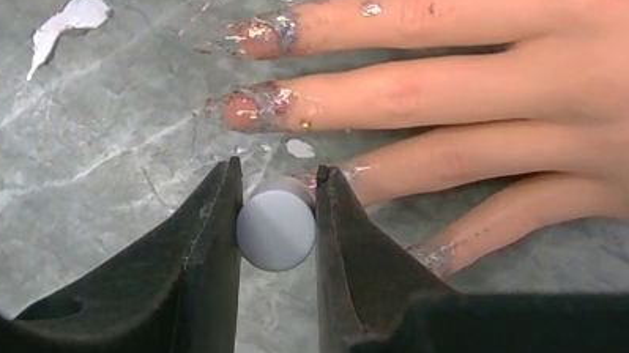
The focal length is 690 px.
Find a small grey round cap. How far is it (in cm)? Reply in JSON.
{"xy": [275, 219], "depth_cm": 13.3}
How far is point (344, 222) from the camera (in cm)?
10.5
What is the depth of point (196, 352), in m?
0.084
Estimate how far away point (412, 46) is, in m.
0.178
